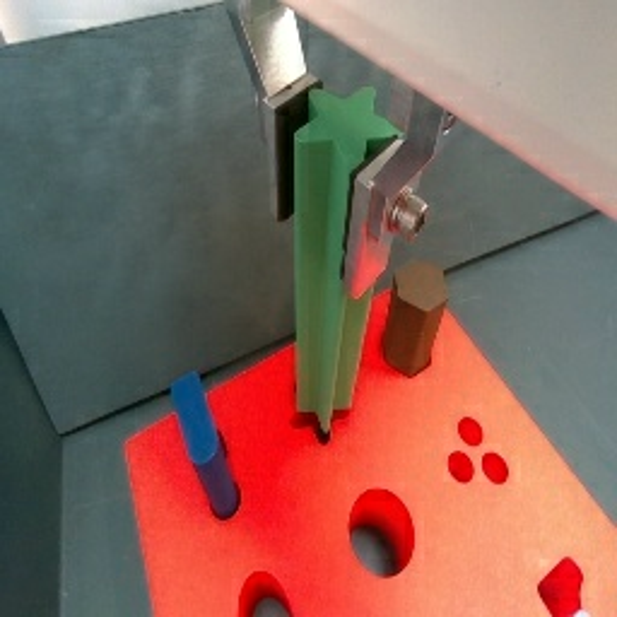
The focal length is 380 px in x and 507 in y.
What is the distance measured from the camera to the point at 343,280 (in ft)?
0.472

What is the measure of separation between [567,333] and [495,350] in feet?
0.228

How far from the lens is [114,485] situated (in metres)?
0.271

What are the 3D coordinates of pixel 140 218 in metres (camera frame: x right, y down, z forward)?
(-0.122, -0.053, 0.286)

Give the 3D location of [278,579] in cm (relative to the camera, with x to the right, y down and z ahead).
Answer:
(-1.2, 10.5, 19.5)

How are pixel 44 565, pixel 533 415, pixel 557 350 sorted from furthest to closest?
1. pixel 557 350
2. pixel 533 415
3. pixel 44 565

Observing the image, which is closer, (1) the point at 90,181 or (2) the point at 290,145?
(2) the point at 290,145

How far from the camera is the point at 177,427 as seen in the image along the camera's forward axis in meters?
0.238

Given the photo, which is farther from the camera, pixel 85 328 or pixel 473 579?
pixel 85 328

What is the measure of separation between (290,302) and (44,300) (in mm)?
185

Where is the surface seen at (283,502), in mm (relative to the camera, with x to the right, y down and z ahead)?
(-10, 82, 214)

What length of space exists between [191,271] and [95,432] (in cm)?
12.0

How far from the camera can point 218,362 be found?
12.26 inches

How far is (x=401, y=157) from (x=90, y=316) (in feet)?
0.839

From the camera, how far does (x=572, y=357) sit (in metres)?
0.317

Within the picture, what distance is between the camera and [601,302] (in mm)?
347

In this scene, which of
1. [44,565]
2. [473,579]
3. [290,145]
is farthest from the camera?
[44,565]

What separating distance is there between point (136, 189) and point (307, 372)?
7.00 inches

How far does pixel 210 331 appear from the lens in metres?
0.307

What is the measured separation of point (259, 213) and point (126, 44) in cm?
13.2

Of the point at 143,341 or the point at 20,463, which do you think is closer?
the point at 20,463

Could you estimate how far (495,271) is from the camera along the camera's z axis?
36.8 centimetres

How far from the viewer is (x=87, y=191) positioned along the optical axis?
275 mm
